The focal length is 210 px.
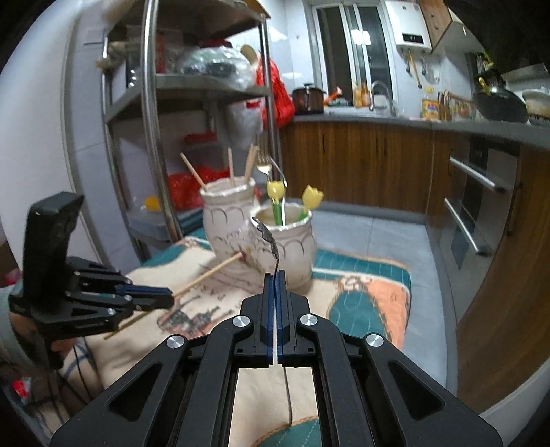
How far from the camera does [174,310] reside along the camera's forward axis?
254 mm

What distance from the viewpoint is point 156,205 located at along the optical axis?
0.60 metres

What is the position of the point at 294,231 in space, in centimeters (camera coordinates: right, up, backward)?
(2.1, -0.5, -24.3)

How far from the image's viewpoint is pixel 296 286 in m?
0.28

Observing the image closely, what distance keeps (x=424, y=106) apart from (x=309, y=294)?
1.82m

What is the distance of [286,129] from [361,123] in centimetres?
59.0

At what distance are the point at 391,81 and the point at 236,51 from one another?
5.913ft

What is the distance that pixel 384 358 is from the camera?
55 mm

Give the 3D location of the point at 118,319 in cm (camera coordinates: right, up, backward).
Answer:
(-12.8, -7.5, -12.4)

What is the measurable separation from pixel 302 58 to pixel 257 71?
2.852 ft

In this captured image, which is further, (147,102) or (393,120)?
(393,120)

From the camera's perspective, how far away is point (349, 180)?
1.51 m

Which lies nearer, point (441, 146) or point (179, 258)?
point (179, 258)

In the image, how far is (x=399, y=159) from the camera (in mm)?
1254

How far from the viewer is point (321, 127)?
1423 mm

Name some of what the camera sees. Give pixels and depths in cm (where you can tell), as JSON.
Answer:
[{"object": "steel shelf rack", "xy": [151, 113], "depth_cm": 35.6}, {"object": "chopstick", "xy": [209, 273]}, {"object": "metal spoon", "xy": [266, 237]}]

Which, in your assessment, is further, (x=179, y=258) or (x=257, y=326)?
(x=179, y=258)

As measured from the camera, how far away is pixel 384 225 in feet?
4.68
